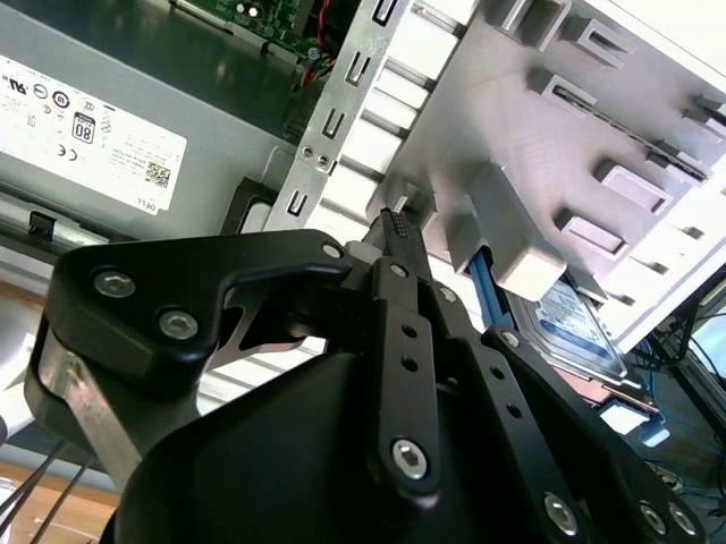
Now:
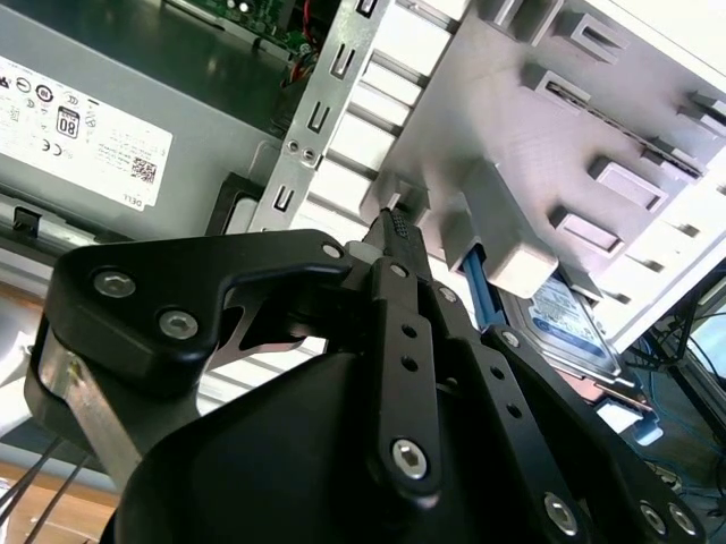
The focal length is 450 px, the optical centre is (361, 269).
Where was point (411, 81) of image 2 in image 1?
[418, 84]
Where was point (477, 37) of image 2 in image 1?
[484, 42]
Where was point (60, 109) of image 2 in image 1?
[76, 115]
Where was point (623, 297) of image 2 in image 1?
[627, 299]
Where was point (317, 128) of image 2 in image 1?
[331, 134]
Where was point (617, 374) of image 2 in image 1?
[624, 376]
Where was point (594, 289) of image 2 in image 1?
[599, 291]
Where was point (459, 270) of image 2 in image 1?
[466, 272]
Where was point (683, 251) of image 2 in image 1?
[687, 253]
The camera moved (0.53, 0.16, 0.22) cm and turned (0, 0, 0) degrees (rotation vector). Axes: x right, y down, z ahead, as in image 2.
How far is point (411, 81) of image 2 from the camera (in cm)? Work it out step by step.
In image 1: (418, 84)
Lens distortion: small
With the camera's turn undone = (418, 84) rotated by (0, 0, 0) degrees = (418, 84)
Parallax in x = 418 − 411 = 7 px, too small to triangulate
Depth by eye ≈ 32.2 cm
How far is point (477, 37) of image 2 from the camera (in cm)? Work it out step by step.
In image 1: (484, 42)
Lens distortion: small
With the camera's turn undone = (484, 42) rotated by (0, 0, 0) degrees = (484, 42)
Parallax in x = 484 − 477 = 7 px, too small to triangulate
Depth by eye ≈ 30.0 cm
